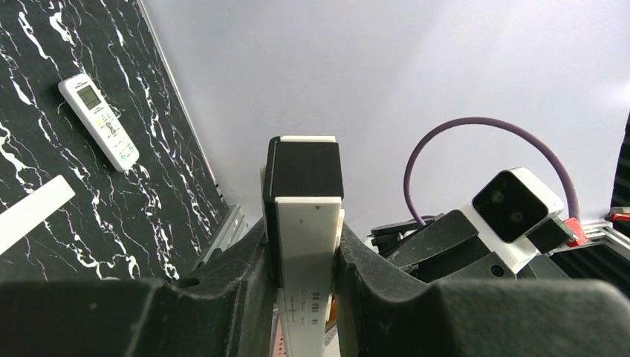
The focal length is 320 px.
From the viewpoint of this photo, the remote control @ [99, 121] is 0.42 metres away.
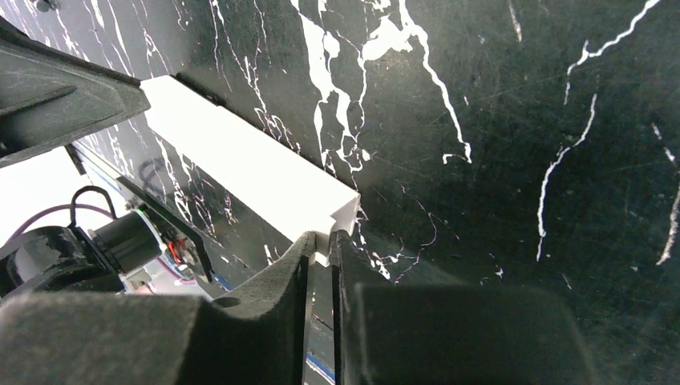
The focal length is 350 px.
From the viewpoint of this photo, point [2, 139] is 0.18 metres away.
